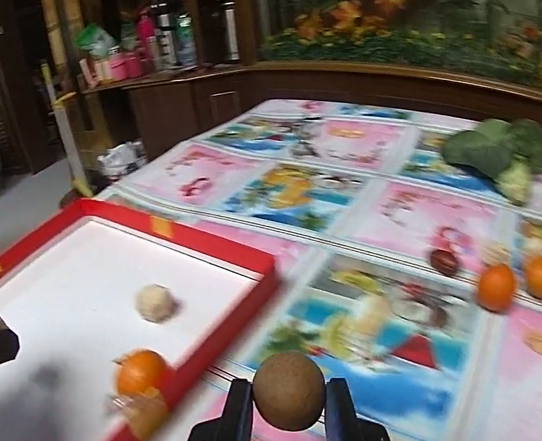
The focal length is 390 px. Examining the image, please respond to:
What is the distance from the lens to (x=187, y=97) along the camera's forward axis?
4.708 ft

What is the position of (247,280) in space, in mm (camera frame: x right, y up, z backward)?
(-17, -43, -274)

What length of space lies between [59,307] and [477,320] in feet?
1.00

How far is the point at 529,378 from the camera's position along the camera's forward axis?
0.17 m

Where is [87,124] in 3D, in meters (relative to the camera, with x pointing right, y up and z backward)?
(-1.046, 0.590, -2.016)

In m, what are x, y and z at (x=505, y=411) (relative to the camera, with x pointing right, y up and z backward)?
(0.126, -0.096, -0.159)

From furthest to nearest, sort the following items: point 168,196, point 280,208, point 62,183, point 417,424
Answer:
point 62,183 > point 168,196 > point 280,208 > point 417,424

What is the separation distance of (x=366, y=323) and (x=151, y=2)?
77.75 inches

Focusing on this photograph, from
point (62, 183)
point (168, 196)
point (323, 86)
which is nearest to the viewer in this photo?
point (168, 196)

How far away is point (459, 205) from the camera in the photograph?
34.0 centimetres

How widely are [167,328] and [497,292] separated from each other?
0.700 ft

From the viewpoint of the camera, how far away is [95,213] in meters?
0.38

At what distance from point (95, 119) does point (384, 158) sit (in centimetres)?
193.8

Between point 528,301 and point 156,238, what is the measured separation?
299 millimetres

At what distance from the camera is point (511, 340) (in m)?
0.20

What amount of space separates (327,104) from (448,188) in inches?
11.44

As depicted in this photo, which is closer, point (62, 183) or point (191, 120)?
point (191, 120)

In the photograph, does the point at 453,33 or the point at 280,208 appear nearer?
the point at 280,208

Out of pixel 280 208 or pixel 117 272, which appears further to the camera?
pixel 280 208

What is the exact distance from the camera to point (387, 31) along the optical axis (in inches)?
44.52

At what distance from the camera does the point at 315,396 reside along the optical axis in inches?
4.09

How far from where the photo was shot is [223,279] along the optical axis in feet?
0.91

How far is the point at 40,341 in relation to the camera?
237 millimetres
